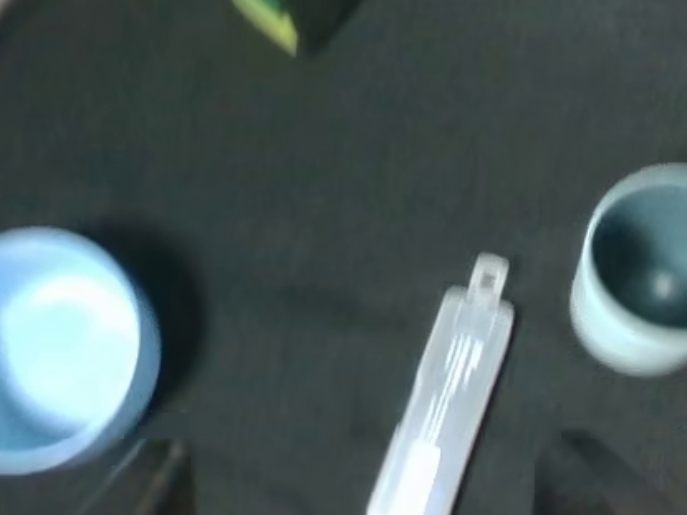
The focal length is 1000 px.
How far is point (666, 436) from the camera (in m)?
0.472
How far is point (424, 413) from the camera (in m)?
0.483
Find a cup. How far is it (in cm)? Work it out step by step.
Position in the image: (33, 356)
Edges: (34, 229), (34, 471)
Size in the image = 471 - 229 = 242 px
True size ≈ 11.4 cm
Distance from the camera = focal length * true size / size in the image = 1000 * 11.4 / 242 = 47.1 cm
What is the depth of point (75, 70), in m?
0.562
